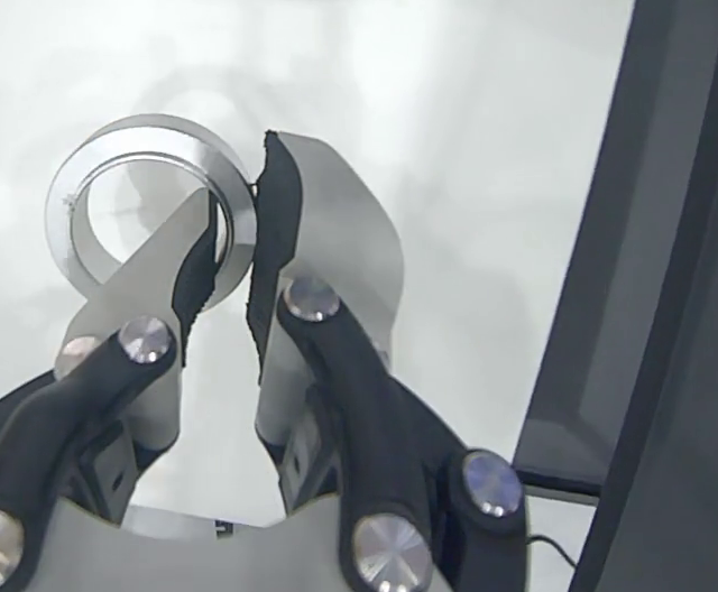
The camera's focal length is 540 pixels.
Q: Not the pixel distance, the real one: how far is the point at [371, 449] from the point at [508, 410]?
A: 15.2 cm
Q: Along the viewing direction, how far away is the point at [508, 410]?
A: 21.9 cm
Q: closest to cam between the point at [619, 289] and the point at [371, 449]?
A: the point at [371, 449]
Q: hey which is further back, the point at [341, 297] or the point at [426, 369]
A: the point at [426, 369]
